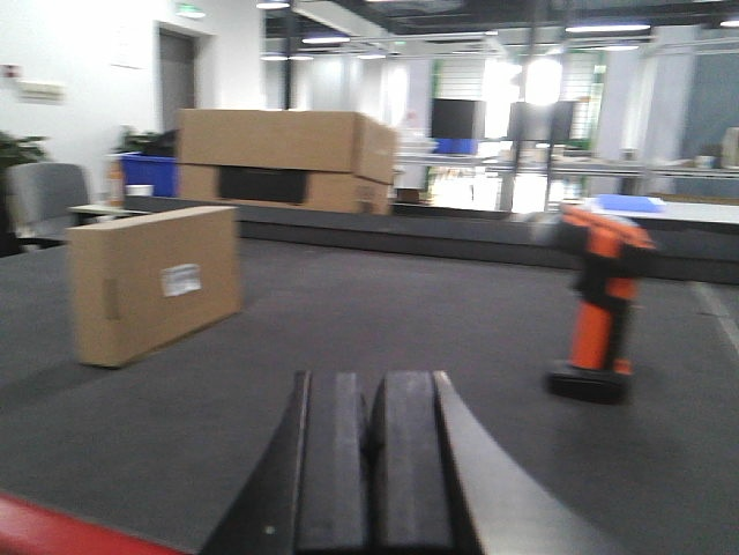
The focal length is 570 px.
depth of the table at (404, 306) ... 857mm
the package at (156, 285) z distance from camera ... 657mm
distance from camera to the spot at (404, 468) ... 83mm
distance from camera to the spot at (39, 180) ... 2233mm
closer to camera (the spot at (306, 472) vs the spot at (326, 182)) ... the spot at (306, 472)
